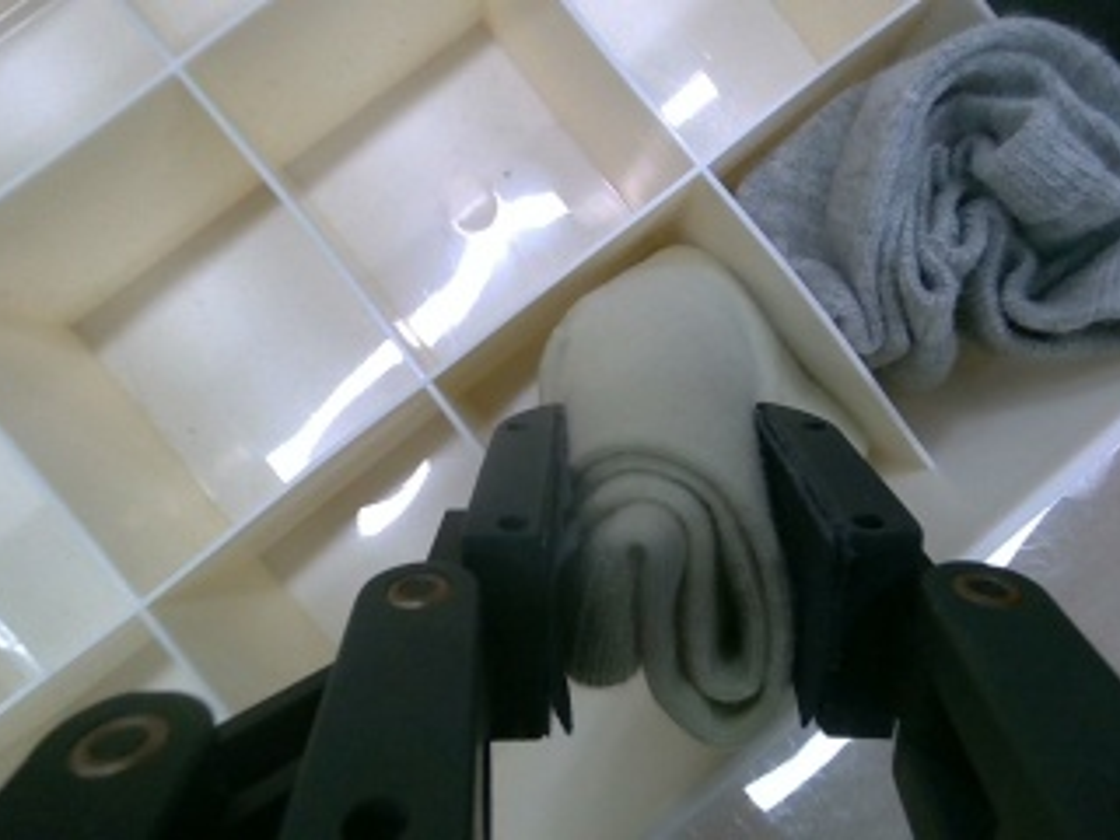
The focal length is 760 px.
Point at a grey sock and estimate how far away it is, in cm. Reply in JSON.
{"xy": [971, 201], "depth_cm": 11.8}
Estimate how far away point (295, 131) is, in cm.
15.6
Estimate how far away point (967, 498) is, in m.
0.11
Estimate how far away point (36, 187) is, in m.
0.12
